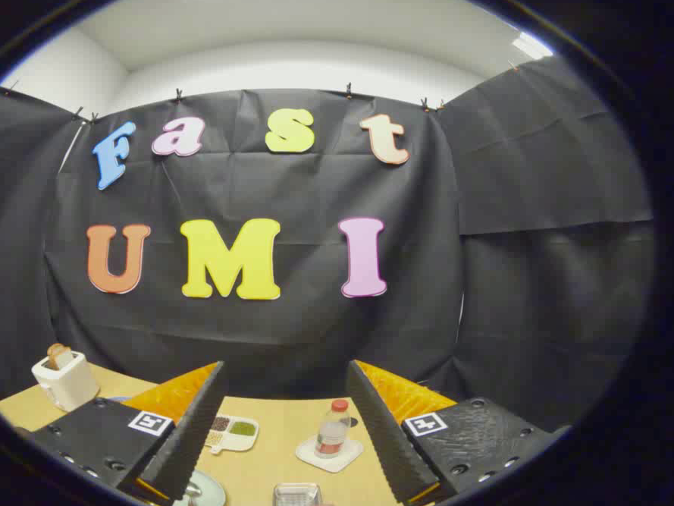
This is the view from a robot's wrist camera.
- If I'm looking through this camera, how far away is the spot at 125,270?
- The depth of the spot at 125,270 is 0.605 m.
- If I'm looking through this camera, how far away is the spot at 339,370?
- The depth of the spot at 339,370 is 0.780 m.
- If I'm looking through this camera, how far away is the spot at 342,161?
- The depth of the spot at 342,161 is 0.839 m.
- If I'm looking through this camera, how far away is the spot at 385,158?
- The depth of the spot at 385,158 is 0.887 m.
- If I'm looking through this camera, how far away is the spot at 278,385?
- The depth of the spot at 278,385 is 0.720 m.
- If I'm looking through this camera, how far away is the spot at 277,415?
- The depth of the spot at 277,415 is 0.530 m.
